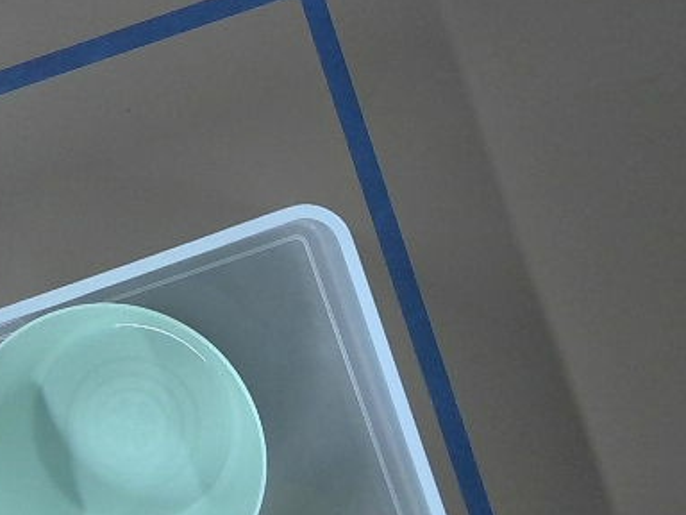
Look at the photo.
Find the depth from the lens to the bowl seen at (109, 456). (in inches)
14.0in.
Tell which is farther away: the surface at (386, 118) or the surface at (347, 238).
The surface at (386, 118).
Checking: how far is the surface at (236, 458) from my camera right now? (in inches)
13.8in.
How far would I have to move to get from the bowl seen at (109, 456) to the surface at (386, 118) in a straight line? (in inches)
7.3in.
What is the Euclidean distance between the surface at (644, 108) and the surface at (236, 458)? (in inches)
8.8in.
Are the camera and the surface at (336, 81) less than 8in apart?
No.
